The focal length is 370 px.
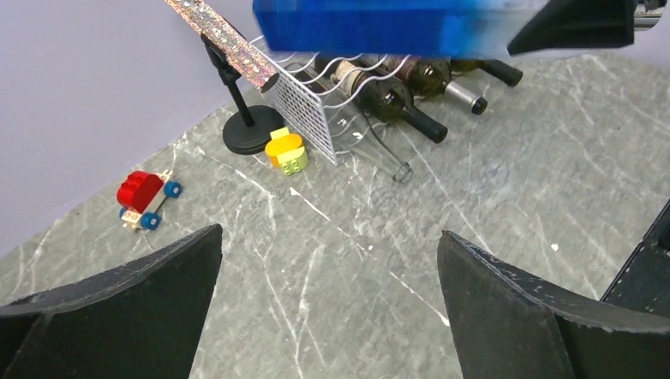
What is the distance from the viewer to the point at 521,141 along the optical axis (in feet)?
1.923

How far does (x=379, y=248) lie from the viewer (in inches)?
20.49

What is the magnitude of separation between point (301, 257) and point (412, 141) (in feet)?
0.880

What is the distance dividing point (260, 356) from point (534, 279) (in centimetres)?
43.8

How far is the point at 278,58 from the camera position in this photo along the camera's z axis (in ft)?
2.124

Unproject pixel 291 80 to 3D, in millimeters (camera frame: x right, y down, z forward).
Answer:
(-64, -161, 549)

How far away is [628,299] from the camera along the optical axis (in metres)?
0.425

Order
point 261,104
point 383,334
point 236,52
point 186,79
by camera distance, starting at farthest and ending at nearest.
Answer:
point 261,104
point 186,79
point 236,52
point 383,334

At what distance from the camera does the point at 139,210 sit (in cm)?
58.9

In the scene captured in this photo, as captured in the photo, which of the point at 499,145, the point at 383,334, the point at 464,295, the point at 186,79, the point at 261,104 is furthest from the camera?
the point at 261,104

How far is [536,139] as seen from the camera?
0.584 meters

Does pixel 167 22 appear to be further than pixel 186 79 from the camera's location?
No

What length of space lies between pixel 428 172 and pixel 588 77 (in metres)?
0.353

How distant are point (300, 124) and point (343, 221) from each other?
0.634ft

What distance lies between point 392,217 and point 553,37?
33.0 centimetres

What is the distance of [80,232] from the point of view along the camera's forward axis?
631mm

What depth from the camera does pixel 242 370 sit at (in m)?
0.458

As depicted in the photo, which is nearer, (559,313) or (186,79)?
(559,313)

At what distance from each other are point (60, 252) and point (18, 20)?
349mm

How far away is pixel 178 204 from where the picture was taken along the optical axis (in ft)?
2.070

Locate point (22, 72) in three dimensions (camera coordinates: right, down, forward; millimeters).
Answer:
(-438, -165, 525)

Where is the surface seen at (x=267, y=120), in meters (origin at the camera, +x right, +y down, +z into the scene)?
(-0.124, -0.128, 0.689)

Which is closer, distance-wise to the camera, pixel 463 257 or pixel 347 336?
pixel 463 257
